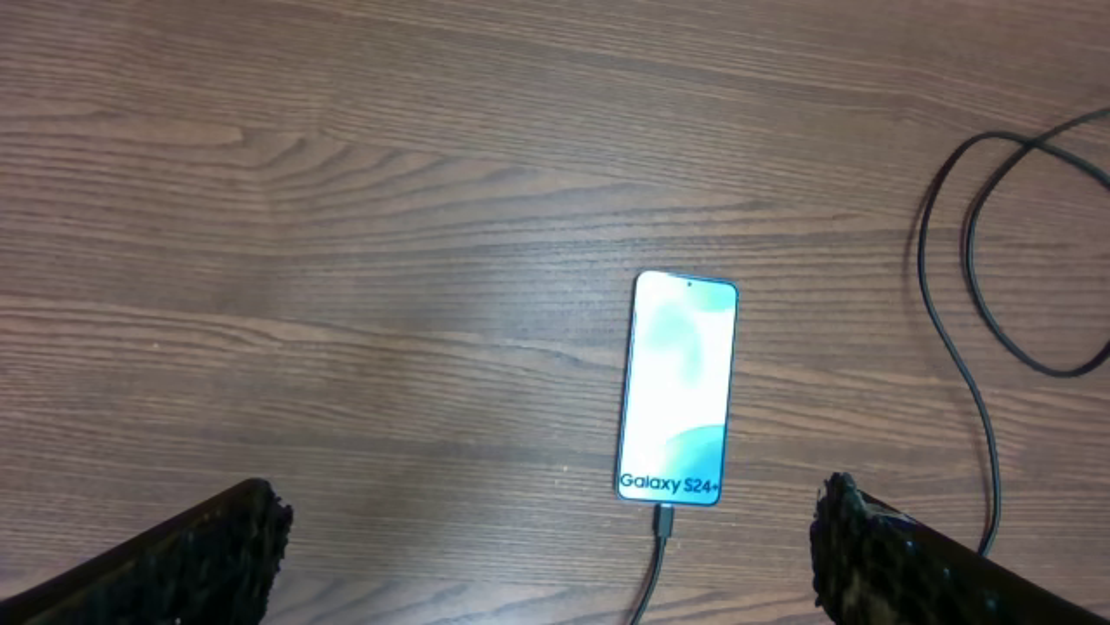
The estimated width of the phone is 74 millimetres.
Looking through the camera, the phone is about 400 millimetres away.
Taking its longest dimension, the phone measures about 158 millimetres.
